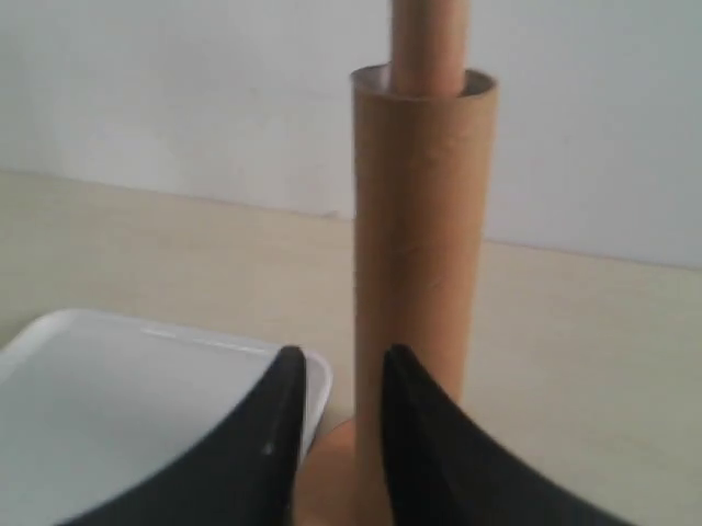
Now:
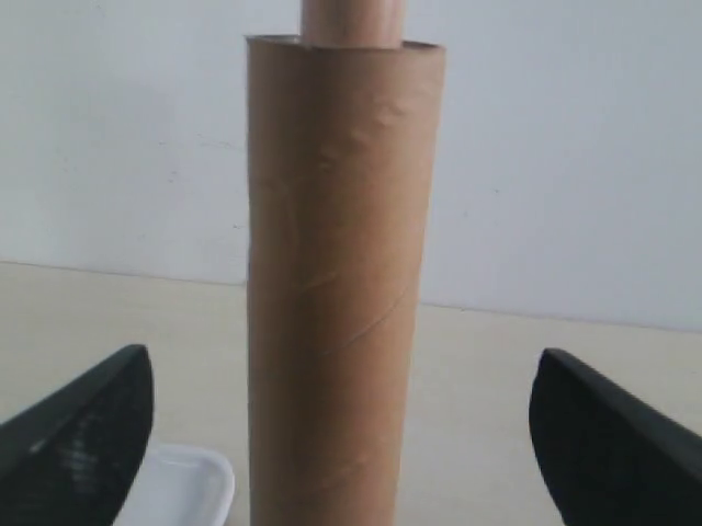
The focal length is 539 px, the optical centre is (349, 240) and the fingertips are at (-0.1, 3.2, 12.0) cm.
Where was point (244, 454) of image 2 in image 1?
[348, 355]
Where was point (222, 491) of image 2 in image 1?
[322, 384]
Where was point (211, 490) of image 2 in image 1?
[313, 383]
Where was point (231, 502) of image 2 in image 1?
[330, 392]
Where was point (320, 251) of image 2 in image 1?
[404, 229]
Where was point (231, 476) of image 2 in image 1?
[329, 374]
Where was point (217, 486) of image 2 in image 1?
[318, 380]
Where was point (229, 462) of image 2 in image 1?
[328, 363]
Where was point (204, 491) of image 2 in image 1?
[309, 382]
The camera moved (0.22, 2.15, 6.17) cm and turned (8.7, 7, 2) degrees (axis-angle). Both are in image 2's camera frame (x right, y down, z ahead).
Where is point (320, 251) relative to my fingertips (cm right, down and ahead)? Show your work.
In image 1: (404, 229)
Lens distortion: small
Without the rotation = (404, 229) rotated by (-8.7, -7, -2) degrees = (339, 310)
Shift in y = 310 − 251 = 59 px
Pixels from centre = 310 − 240 = 70 px
Depth = (focal length × move down − pixels from centre × move ahead) / shift = (539 × 2.15 − 70 × 6.17) / 59 = (1158.85 − 431.9) / 59 = 726.95 / 59 = 12.3 cm
Right of the camera = (x − centre x) × depth / focal length = (320 − 349) × 12.3 / 539 = -0.7 cm
Down from the camera = (y − centre y) × depth / focal length = (251 − 240) × 12.3 / 539 = 0.3 cm
Offset = (right, down, depth) − fingertips = (-0.7, 0.3, 12.3) − (-0.1, 3.2, 12.0) = (-0.6, -2.9, 0.3) cm
If I closed now, would that point be between the fingertips? no
